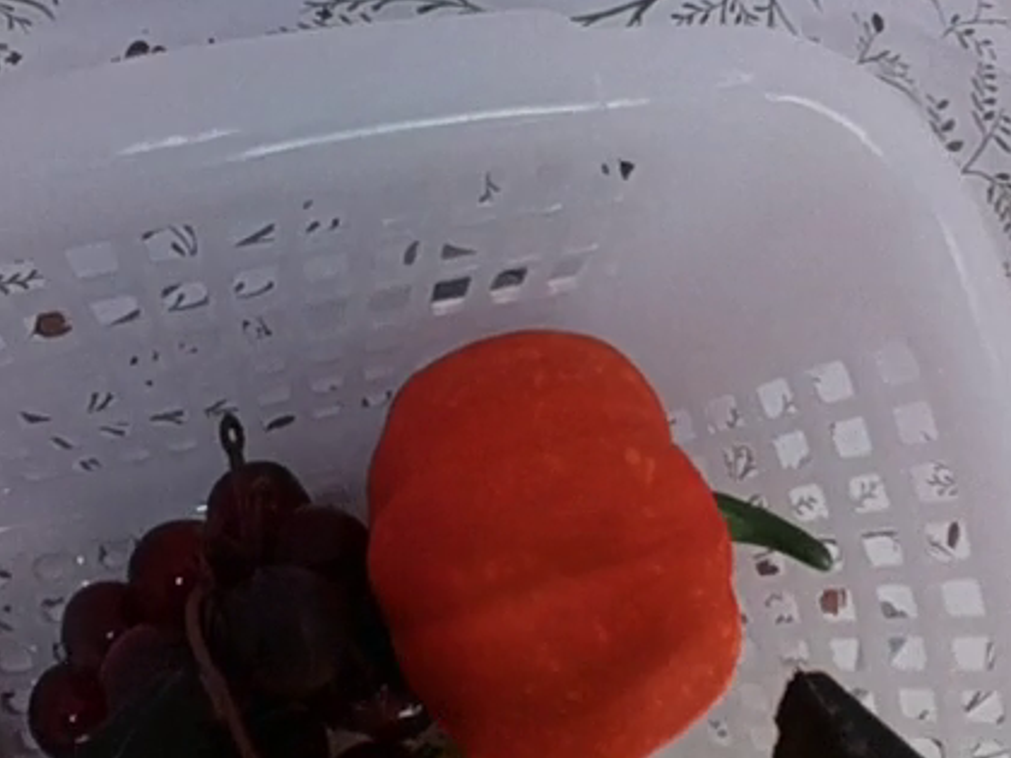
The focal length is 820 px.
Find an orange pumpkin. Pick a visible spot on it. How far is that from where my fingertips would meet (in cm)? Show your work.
Where the fingertips would meet: at (491, 720), depth: about 9.4 cm
Orange pumpkin: at (552, 545), depth: about 10.9 cm
Forward = object depth - fingertip depth = 10.9 - 9.4 = 1.5 cm
Right of the fingertips: about 0.8 cm
Down from the fingertips: about -1.9 cm
Straight-line distance = sqrt(forward^2 + right^2 + down^2) = sqrt(1.5^2 + 0.8^2 + (-1.9)^2) = 2.5 cm
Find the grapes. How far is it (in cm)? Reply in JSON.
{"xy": [244, 617], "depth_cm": 10.6}
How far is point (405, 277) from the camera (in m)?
0.12
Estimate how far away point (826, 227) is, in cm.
12.0
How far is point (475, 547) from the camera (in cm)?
10.9
